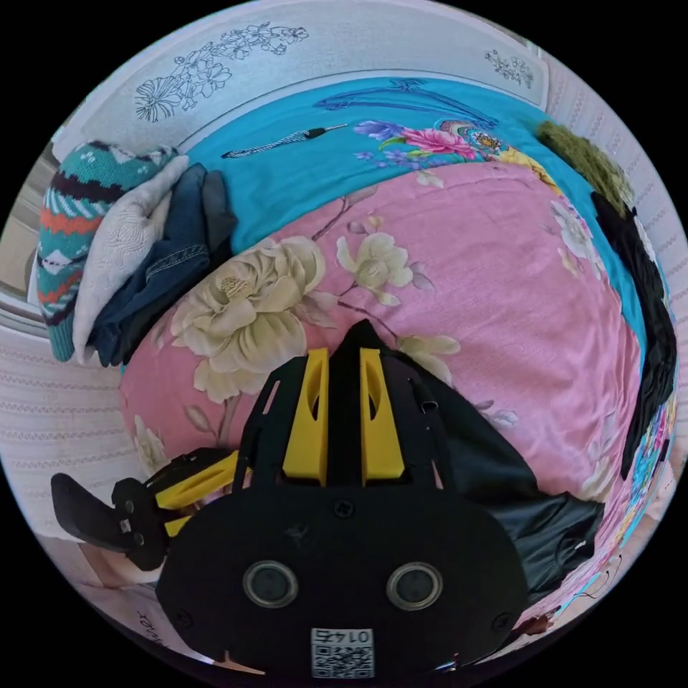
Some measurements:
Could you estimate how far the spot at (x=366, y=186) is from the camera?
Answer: 17.3 centimeters
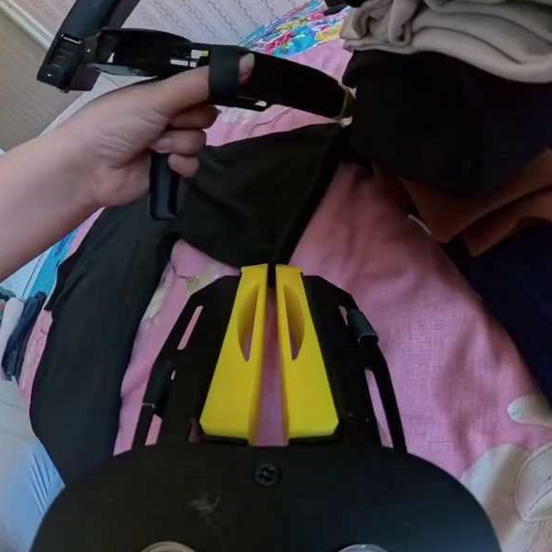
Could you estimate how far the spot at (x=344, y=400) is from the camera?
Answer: 6.5 centimeters
